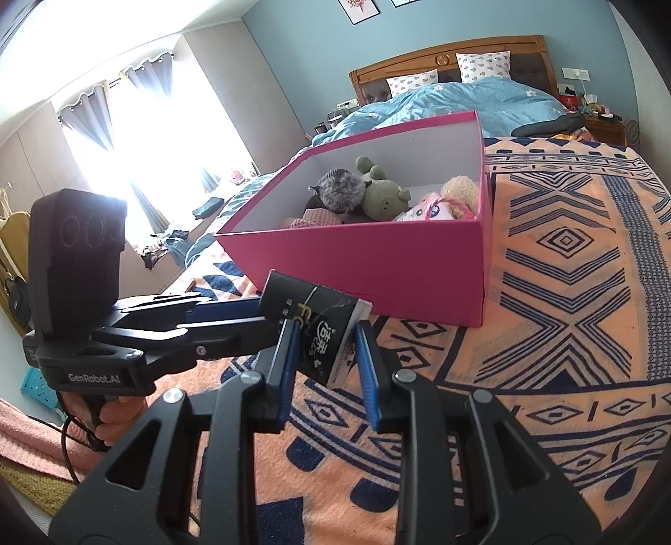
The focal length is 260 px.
### How much further from the lens than the spot at pixel column 429, row 403 is the spot at pixel column 210, row 213, in cm? No need to be exact.
by 209 centimeters

### How much further from the lens than the spot at pixel column 482, row 351 is the spot at pixel column 156, row 166, in cm? No need to be exact.
by 173 centimeters

### How much further from the lens than the spot at pixel column 225, row 429 is the spot at pixel column 161, row 182, in cm? No need to be exact.
by 191 centimeters

### how far is it the spot at pixel column 210, row 213 to the spot at pixel column 156, row 166
(Unit: cm) No need to be exact.
Somewhere around 72 centimeters.

### Give me the depth of the spot at pixel column 340, row 194. (Unit: cm) No need to be exact.
It's roughly 28 centimeters from the lens.

### Q: distance between the spot at pixel column 482, row 351 and the spot at pixel column 429, row 403, in cm? No need to be exact.
~13 centimeters

### How far is the spot at pixel column 340, row 194 away from the spot at pixel column 161, row 182, in cm? No need to be exact.
237 centimeters

